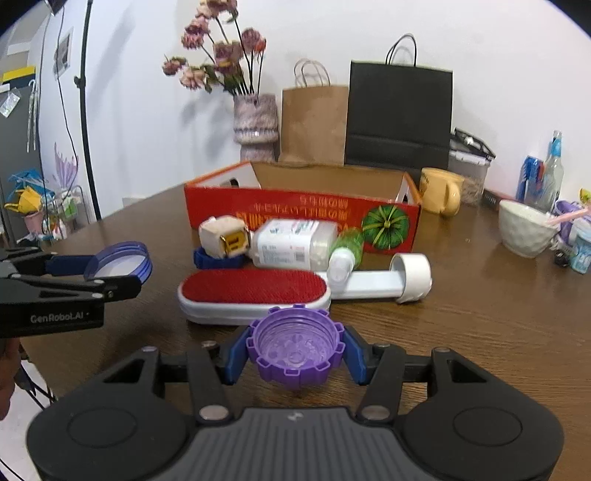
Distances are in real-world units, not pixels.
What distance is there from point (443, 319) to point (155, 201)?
1.972 ft

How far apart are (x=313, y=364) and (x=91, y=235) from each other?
49.5 cm

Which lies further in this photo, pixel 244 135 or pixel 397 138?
pixel 244 135

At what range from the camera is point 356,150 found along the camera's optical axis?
0.615 metres

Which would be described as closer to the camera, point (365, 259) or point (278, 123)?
point (365, 259)

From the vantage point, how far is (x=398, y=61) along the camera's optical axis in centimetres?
54.3

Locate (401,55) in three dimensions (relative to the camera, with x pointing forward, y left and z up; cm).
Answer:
(53.1, -27.8, 56.2)

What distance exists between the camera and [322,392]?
0.168 m

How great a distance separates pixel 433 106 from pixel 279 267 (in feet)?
1.731

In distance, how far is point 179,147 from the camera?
0.950 metres

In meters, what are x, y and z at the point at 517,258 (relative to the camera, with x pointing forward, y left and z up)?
(0.333, -0.350, 0.015)

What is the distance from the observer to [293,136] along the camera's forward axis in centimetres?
71.0

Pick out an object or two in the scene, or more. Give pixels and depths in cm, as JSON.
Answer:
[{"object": "purple cap", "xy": [296, 348], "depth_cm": 13.3}, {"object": "red brush", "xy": [255, 291], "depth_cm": 21.9}, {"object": "bottle", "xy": [292, 242], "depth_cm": 27.2}, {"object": "red box", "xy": [296, 213], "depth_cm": 33.9}]

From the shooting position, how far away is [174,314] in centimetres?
23.3

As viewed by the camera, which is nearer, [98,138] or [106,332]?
[106,332]

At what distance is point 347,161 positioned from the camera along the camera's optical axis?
636 mm

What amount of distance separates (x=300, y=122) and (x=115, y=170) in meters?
1.102

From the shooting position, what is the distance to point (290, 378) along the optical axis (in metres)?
0.114
